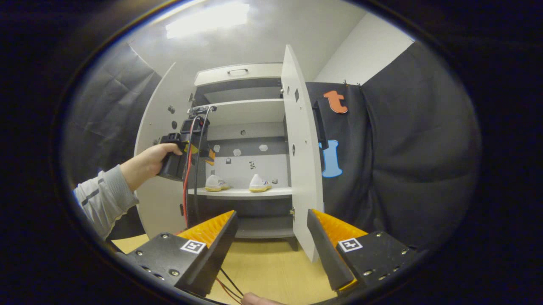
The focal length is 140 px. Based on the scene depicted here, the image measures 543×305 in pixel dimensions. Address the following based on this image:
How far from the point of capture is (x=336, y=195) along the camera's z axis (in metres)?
0.930

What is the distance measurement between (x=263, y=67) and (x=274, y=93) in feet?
0.692

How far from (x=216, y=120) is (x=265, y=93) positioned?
1.197 ft

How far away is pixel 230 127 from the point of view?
850 mm

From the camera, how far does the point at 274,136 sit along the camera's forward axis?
0.849 metres

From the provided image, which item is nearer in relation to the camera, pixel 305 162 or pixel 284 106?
pixel 305 162

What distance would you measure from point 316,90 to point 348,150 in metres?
0.683

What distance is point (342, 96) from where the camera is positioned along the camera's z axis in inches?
40.98

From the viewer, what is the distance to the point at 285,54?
1.311 ft

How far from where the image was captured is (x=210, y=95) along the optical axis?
0.709 m

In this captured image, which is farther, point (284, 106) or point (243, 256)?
point (284, 106)

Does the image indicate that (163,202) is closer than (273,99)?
Yes

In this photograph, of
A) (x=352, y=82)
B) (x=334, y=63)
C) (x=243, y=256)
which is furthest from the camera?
(x=334, y=63)

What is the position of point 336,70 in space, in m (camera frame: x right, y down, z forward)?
(0.950, -1.434, 1.447)

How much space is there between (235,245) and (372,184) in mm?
1147

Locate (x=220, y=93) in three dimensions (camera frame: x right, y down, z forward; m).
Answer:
(-0.317, -0.436, 0.710)

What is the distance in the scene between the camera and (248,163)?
81.4 centimetres

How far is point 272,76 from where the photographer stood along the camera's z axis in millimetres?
594

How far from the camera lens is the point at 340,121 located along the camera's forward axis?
101.3 centimetres

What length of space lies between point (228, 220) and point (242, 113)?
694 millimetres

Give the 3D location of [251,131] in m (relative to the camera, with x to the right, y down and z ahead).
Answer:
(-0.134, -0.173, 0.849)

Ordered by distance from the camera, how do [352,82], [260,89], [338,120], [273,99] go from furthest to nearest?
[352,82], [338,120], [260,89], [273,99]

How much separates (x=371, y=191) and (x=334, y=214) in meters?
0.405
